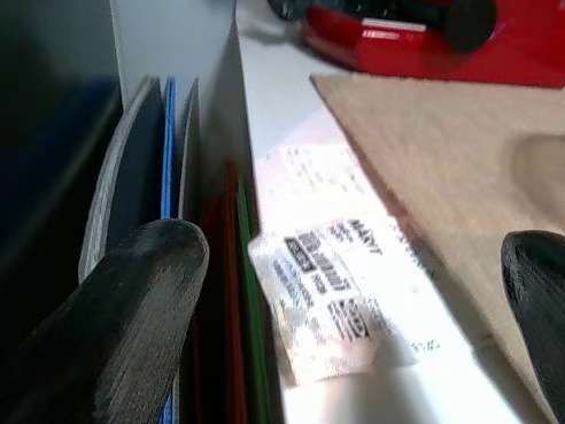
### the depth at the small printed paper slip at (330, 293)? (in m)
around 0.166 meters

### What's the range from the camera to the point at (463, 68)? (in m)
around 0.401 meters

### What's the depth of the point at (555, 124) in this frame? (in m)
around 0.338 meters

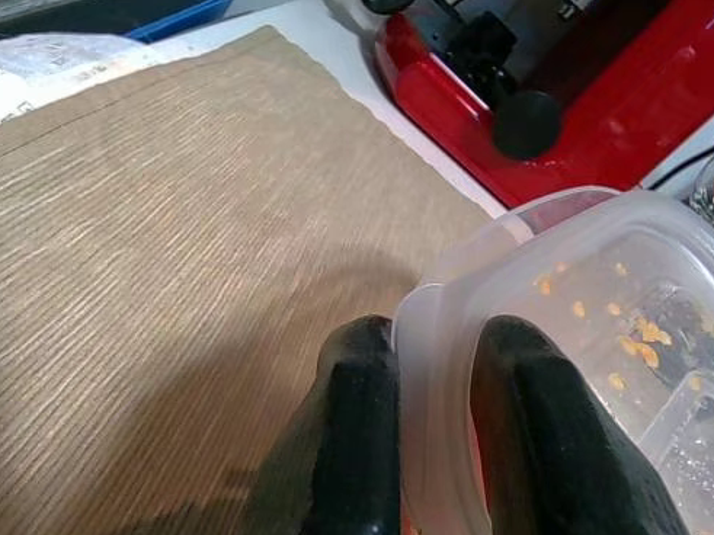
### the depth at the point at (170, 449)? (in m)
around 0.132 meters

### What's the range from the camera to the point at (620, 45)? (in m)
around 0.438 meters

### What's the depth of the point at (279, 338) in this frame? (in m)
around 0.181 meters

